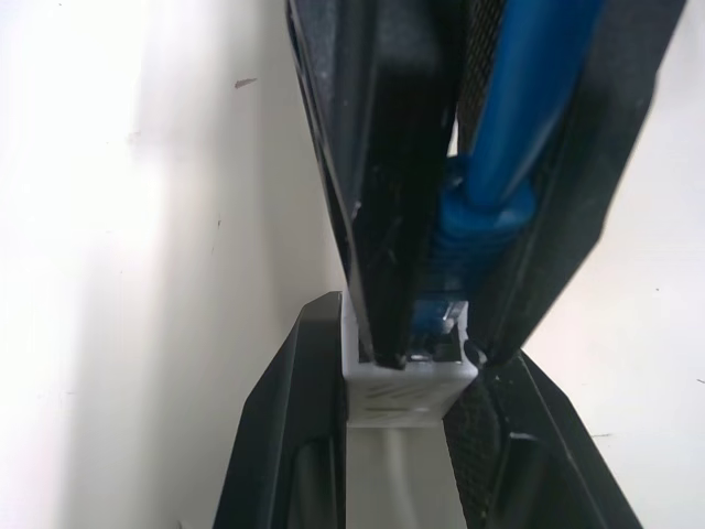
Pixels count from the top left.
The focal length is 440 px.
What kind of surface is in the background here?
A plain white surface with small dark marks
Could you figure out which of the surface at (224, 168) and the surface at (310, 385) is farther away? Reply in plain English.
The surface at (224, 168), by depth.
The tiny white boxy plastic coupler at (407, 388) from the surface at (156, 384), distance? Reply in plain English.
Roughly 6 cm.
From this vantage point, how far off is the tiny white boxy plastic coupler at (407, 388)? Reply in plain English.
About 7 cm.
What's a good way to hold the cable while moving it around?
Grip it by the plug end
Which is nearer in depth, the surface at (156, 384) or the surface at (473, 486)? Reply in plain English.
The surface at (473, 486) is the nearer one.
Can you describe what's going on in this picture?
Black gripper fingers reach in from the top around a blue cable with a plug on its end. The plug is at a small white boxy piece that sits between two more black jaws at the bottom. Behind it all is a pale, lightly marked surface.
